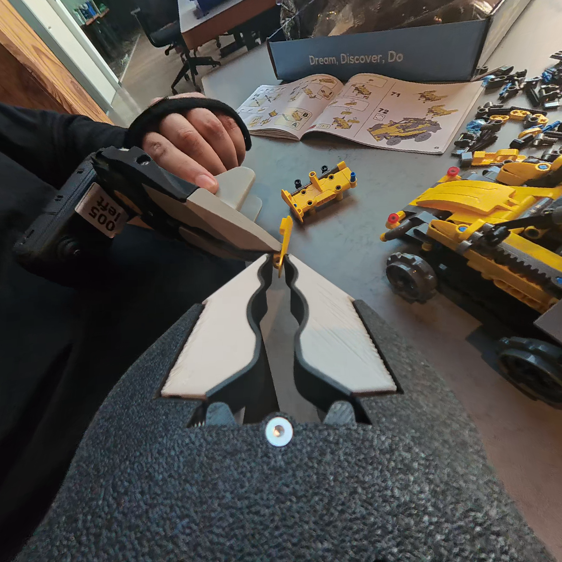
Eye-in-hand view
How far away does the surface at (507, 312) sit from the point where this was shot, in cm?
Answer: 13.8 cm.
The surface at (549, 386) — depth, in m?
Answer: 0.121 m.
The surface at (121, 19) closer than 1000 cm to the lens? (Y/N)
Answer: Y.
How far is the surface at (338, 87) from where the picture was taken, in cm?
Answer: 35.5 cm.
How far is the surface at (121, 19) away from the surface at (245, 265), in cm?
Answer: 752.2 cm.
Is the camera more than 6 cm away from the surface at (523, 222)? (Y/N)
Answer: Y.
